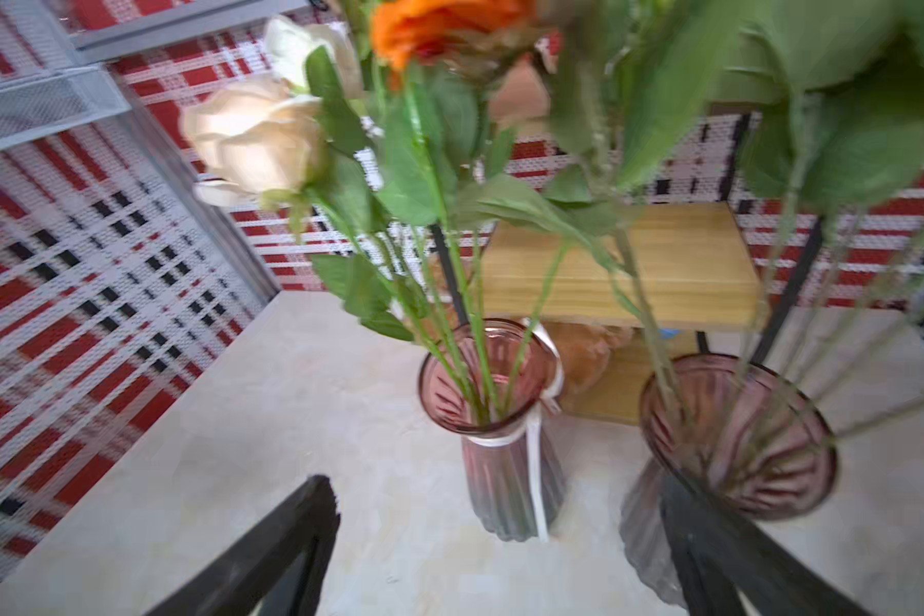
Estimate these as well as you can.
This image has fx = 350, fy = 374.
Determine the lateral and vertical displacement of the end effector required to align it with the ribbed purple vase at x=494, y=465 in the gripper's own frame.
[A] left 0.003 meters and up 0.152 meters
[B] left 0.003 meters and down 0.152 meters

[B] left 0.003 meters and down 0.152 meters

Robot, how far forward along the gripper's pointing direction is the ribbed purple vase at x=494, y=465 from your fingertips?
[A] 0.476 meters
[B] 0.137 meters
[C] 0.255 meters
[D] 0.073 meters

[B] 0.137 meters

